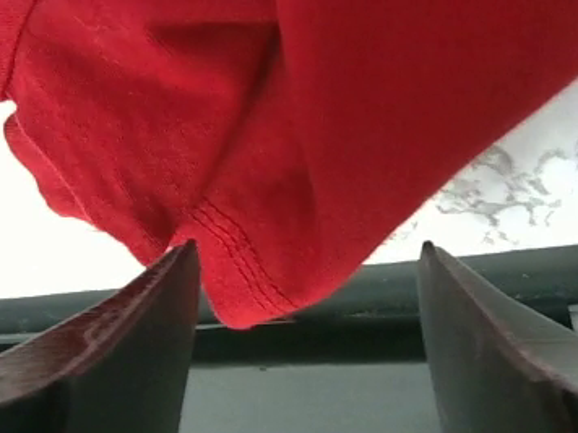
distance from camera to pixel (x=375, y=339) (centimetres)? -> 18.9 centimetres
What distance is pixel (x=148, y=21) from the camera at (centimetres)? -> 13.4 centimetres
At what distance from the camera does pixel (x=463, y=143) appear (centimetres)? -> 13.4 centimetres
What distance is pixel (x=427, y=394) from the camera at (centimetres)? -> 19.2 centimetres
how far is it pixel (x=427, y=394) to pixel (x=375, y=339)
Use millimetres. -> 23 millimetres
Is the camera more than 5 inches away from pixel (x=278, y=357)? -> yes
